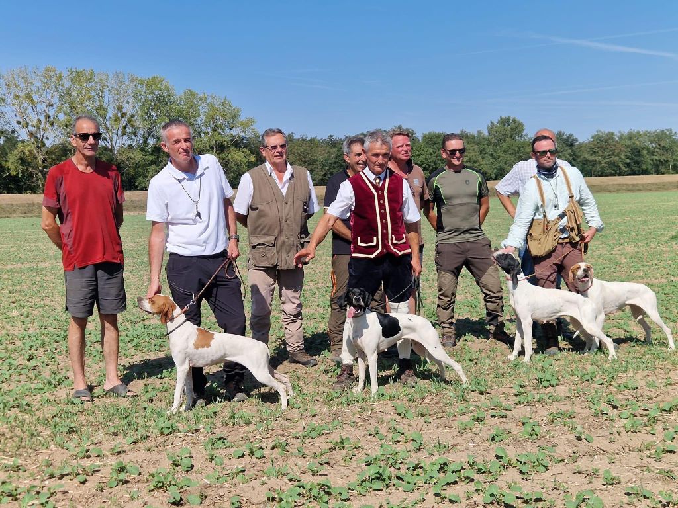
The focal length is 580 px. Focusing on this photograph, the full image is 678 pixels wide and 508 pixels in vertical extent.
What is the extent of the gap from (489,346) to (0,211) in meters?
53.1

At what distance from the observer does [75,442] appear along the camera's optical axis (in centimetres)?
486

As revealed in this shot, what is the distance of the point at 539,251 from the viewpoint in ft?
22.8

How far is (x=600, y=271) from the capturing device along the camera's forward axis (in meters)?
13.3

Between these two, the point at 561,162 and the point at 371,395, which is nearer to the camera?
the point at 371,395

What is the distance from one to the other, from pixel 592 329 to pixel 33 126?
70.3 metres

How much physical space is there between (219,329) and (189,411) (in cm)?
381

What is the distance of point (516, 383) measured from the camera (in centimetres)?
580

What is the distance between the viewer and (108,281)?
19.6 ft

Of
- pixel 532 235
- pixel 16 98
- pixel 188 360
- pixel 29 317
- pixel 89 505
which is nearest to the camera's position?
pixel 89 505

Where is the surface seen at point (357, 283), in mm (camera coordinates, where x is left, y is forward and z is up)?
(-189, 5828, -295)

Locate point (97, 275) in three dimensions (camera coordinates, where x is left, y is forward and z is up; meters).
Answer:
(2.47, 5.95, -0.22)

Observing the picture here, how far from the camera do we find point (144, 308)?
17.3 feet

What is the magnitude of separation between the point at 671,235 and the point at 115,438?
20.1m

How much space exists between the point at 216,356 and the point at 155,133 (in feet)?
236

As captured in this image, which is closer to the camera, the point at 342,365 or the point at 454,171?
the point at 342,365

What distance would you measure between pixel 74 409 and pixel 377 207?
355 cm

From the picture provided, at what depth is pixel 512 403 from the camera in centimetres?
535

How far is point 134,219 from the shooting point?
44.5 m

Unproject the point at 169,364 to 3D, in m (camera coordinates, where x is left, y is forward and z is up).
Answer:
(2.14, 7.35, -1.40)

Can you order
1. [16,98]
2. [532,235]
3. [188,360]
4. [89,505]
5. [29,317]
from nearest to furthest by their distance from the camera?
[89,505] → [188,360] → [532,235] → [29,317] → [16,98]

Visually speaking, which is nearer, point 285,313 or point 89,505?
point 89,505

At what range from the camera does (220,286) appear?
19.0 ft
